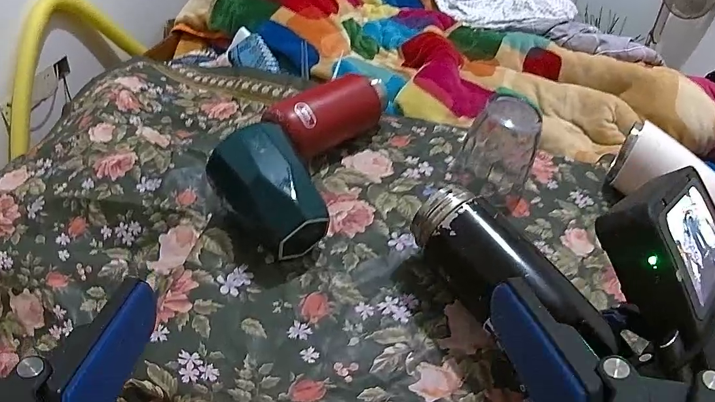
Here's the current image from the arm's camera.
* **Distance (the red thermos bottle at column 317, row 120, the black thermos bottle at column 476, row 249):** 17.6 centimeters
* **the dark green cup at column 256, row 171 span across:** 6.1 centimeters
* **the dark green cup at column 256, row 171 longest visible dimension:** 10.3 centimeters
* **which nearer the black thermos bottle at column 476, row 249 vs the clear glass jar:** the black thermos bottle
